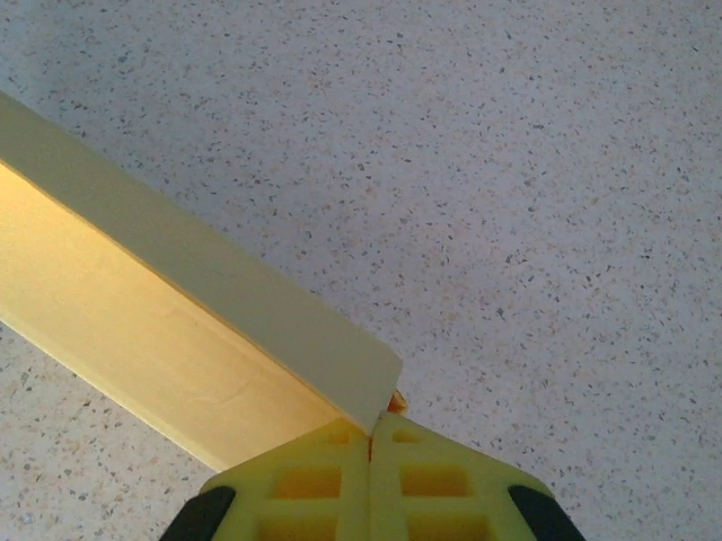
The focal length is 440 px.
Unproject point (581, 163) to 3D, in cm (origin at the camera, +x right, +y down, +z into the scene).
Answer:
(13.8, -7.0, 27.6)

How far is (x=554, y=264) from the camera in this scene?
251 mm

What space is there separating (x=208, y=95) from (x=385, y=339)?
0.573ft

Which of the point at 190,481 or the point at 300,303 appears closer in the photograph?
the point at 300,303

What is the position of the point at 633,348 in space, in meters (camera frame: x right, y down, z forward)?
(0.149, 0.041, 0.240)

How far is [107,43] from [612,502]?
0.372 metres

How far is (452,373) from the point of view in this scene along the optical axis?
22.3cm

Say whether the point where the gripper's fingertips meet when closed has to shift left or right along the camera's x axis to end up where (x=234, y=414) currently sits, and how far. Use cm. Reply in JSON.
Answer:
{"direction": "left", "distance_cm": 3.1}

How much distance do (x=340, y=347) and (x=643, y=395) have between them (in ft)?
0.679

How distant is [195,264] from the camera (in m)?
0.103

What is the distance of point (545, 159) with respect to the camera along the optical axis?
27.3cm

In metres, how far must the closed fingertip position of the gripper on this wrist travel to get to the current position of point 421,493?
0.022

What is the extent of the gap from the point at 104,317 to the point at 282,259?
0.128 meters

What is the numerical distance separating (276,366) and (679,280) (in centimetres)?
26.4

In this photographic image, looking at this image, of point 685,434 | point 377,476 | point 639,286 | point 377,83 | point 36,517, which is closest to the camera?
point 377,476

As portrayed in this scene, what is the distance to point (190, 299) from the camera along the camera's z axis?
0.096 m

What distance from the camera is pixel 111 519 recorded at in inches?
7.24

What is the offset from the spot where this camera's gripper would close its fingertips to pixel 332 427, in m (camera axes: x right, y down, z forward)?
(-0.007, -0.006, -0.009)

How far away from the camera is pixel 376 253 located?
0.238 meters

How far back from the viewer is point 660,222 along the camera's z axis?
0.269 meters

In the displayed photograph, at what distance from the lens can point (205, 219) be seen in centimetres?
23.2

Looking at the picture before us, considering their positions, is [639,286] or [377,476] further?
[639,286]

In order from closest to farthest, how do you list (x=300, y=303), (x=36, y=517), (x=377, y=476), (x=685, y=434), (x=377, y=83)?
1. (x=377, y=476)
2. (x=300, y=303)
3. (x=36, y=517)
4. (x=685, y=434)
5. (x=377, y=83)

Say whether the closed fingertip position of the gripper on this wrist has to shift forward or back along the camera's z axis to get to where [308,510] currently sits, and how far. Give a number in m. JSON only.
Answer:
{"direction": "back", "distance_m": 0.034}

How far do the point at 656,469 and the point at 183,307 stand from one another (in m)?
0.243

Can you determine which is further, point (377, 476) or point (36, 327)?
point (36, 327)

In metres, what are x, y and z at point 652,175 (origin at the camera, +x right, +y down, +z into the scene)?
(0.186, -0.064, 0.281)
